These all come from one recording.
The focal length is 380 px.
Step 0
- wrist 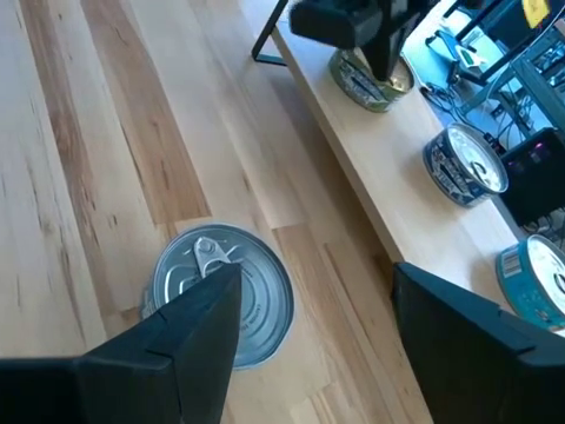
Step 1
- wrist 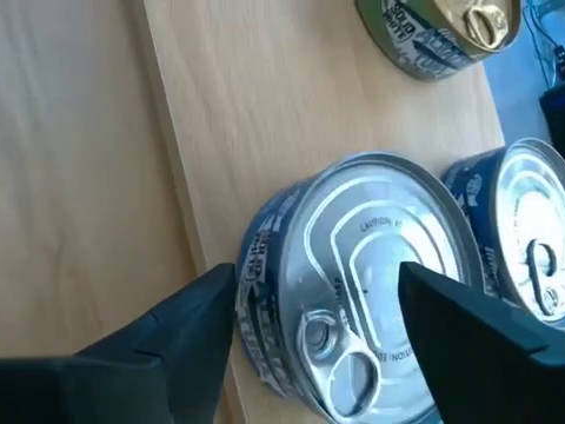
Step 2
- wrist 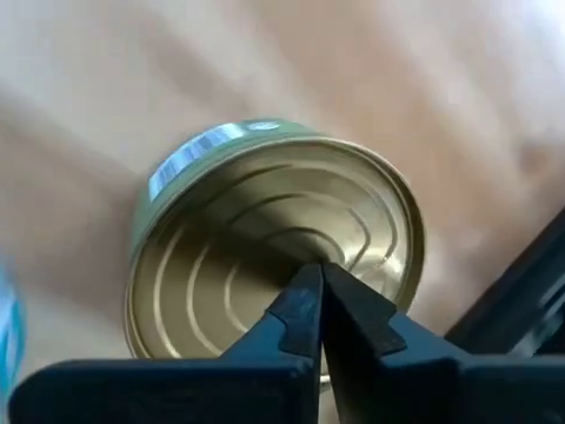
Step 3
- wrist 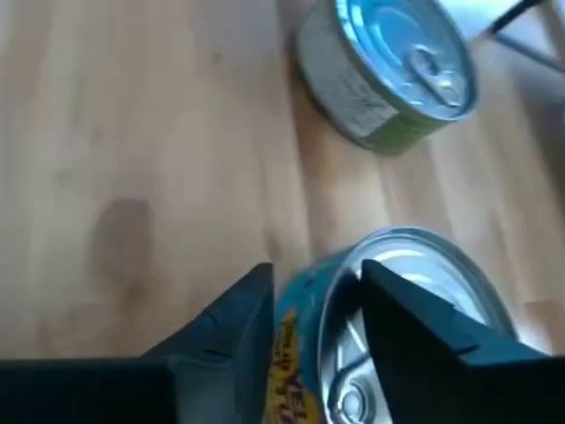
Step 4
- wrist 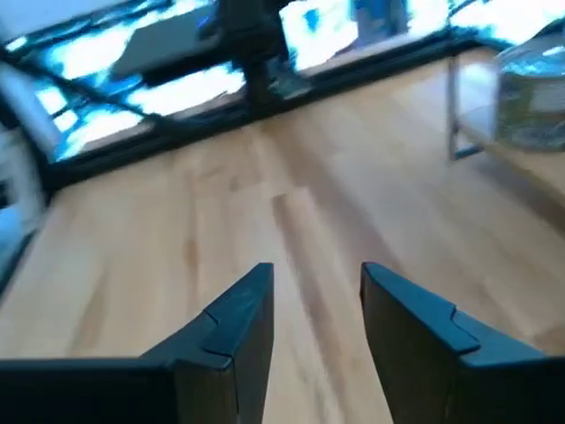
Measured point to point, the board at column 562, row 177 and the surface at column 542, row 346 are 13.1cm apart.
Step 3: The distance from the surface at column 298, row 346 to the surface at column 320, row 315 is 1.0cm.
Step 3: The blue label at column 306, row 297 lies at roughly 10.6cm from the camera.
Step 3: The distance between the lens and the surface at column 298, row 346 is 9.7cm.
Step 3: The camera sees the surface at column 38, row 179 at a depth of 10.3cm.
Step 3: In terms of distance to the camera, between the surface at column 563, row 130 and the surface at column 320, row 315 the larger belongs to the surface at column 563, row 130.
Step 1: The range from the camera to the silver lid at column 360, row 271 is 10.9cm.
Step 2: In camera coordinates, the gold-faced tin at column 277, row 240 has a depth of 10.7cm.
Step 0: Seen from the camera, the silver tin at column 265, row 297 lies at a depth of 23.1cm.
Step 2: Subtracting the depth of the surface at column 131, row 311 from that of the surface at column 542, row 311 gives 6.8cm.
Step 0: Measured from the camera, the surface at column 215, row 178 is 29.7cm away.
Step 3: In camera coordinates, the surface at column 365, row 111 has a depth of 15.9cm.
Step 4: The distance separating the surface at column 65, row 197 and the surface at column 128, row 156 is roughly 11.2cm.
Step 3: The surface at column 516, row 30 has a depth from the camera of 30.9cm.
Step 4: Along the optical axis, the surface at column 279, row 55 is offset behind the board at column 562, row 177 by 30.6cm.
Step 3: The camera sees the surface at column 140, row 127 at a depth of 12.2cm.
